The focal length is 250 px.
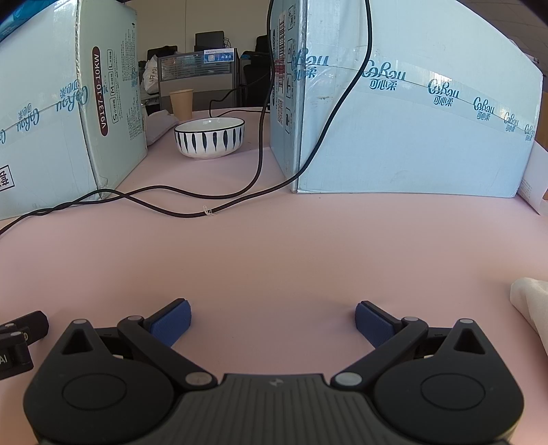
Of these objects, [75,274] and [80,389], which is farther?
[75,274]

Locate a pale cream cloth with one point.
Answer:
(532, 308)

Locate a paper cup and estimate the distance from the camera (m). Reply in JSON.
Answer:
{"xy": [181, 102], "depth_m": 0.618}

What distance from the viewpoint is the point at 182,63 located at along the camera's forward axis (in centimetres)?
166.4

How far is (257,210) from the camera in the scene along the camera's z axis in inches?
9.70

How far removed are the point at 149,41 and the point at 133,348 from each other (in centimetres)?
408.7

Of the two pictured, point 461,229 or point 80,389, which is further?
point 461,229

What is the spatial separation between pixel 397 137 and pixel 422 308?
0.609 ft

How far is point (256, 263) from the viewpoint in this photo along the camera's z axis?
0.617 feet

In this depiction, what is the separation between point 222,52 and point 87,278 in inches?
83.04

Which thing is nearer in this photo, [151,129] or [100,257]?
[100,257]

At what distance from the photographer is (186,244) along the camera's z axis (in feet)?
0.66

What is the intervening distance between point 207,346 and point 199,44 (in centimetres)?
372.8

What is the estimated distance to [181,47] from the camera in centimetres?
260.5

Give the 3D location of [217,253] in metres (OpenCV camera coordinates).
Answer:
(-0.045, 0.009, 0.195)

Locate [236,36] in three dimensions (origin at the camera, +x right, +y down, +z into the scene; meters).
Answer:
(-0.532, -2.823, 2.646)

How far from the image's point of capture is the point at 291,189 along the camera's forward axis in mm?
273

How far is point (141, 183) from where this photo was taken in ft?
0.97

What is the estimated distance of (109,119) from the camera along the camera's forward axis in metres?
0.25
